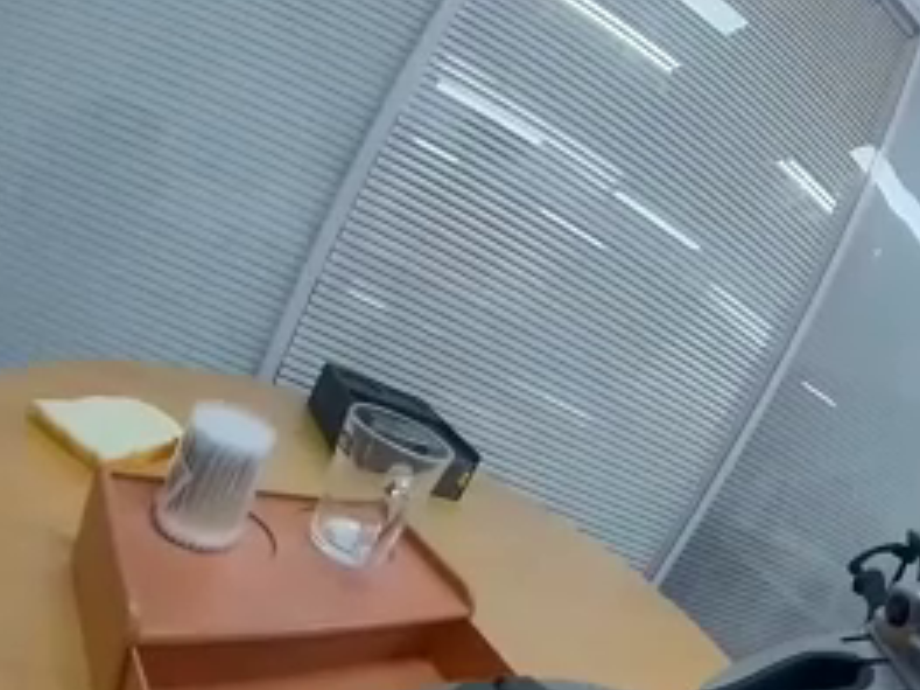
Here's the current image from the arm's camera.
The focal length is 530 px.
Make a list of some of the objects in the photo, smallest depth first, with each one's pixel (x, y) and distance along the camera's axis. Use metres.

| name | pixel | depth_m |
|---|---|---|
| clear glass mug | [386, 464] | 0.336 |
| black box | [334, 390] | 0.807 |

